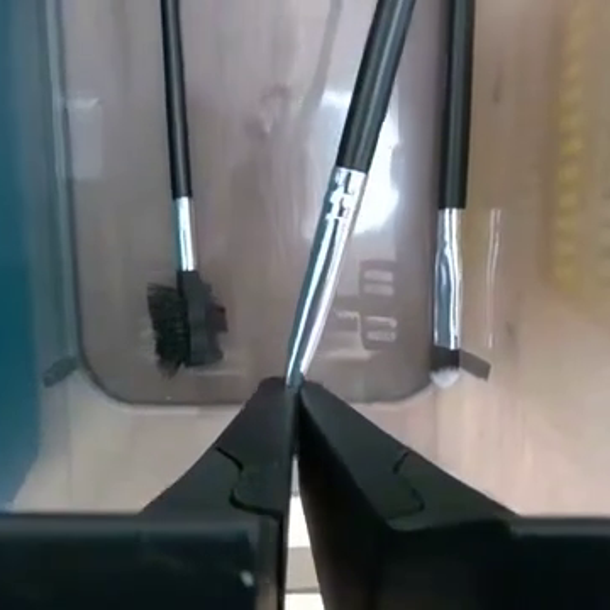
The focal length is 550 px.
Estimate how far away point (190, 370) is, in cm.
17.8
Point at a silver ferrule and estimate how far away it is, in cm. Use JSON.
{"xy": [448, 251], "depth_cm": 16.7}
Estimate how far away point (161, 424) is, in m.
0.18
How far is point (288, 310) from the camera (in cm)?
17.5
